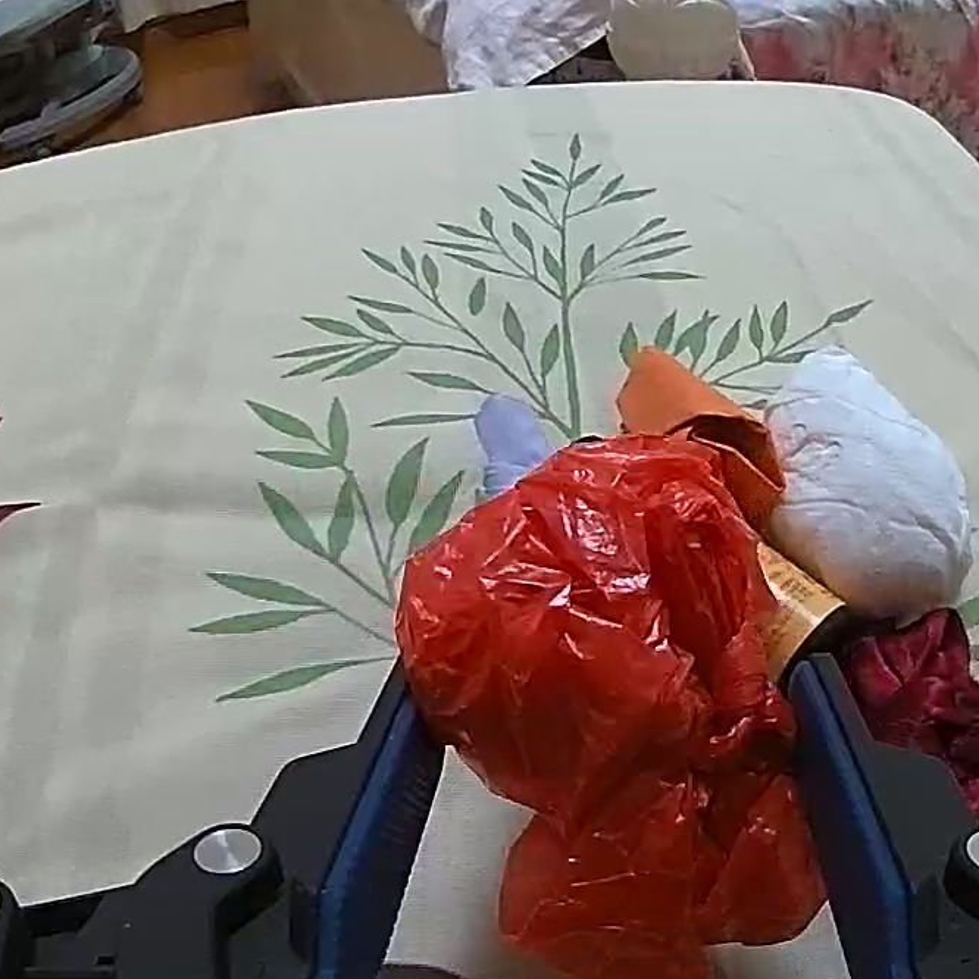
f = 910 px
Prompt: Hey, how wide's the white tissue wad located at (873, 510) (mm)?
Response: around 54mm

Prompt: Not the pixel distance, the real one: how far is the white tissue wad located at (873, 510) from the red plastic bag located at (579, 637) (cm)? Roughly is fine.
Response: around 9cm

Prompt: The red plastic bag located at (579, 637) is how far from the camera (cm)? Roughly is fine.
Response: around 10cm

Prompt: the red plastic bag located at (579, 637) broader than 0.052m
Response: nope

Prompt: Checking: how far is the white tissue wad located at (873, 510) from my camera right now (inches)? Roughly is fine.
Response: around 7in

